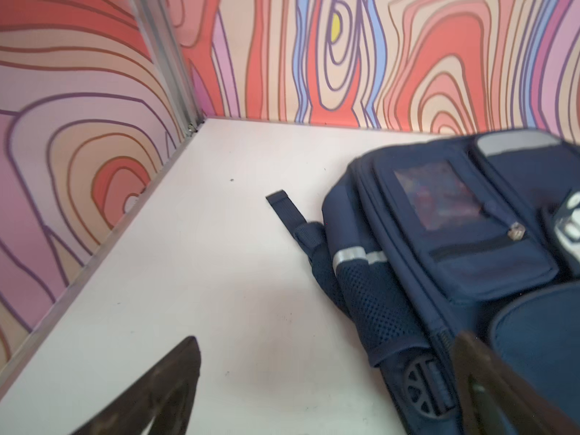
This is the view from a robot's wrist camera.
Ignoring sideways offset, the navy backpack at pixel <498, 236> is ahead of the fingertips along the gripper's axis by 13.0 cm.
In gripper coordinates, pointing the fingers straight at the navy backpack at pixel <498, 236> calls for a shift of 16.9 cm right and 3.1 cm down.
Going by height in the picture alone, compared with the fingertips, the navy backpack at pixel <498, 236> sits higher.
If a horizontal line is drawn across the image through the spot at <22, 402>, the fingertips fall above it.
